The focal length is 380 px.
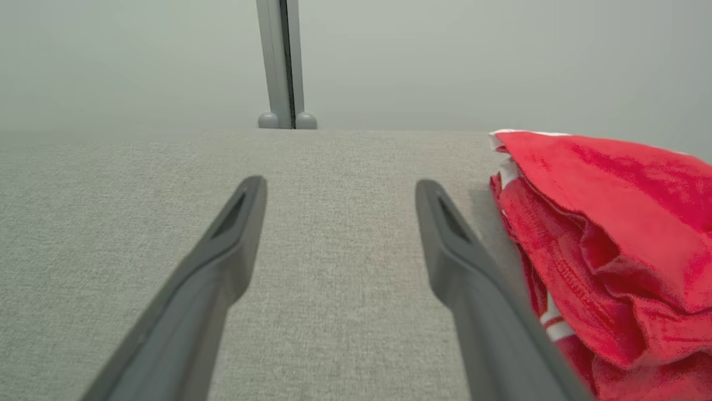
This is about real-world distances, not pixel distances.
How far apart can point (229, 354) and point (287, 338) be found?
1.18 inches

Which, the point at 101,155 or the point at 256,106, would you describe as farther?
the point at 256,106

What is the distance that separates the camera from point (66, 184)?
31.3cm

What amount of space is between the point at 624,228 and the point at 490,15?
1.662 feet

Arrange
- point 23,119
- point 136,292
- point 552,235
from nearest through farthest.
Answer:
point 552,235 < point 136,292 < point 23,119

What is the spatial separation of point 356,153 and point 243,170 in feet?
0.35

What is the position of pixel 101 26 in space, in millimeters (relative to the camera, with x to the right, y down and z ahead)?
(-431, -293, 600)

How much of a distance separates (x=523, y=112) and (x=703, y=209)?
481 millimetres

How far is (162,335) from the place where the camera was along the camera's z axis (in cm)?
6.4

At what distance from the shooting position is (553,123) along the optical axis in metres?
0.68

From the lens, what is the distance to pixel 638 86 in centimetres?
63.2

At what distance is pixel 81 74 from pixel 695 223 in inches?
33.80

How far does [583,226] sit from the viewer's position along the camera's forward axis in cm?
18.9

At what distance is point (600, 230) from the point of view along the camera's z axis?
0.17 meters

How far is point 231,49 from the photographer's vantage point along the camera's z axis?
0.62 meters

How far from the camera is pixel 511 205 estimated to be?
23.0 centimetres

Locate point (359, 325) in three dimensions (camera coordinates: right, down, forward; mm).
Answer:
(2, 69, 217)

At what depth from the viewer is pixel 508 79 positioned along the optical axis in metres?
0.64

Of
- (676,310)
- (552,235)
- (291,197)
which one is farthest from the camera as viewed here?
(291,197)

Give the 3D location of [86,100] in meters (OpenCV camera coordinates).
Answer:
(-0.512, -0.189, 0.686)

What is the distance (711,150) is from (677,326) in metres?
0.76

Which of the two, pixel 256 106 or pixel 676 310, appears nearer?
pixel 676 310

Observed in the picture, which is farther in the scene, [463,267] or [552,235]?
[552,235]
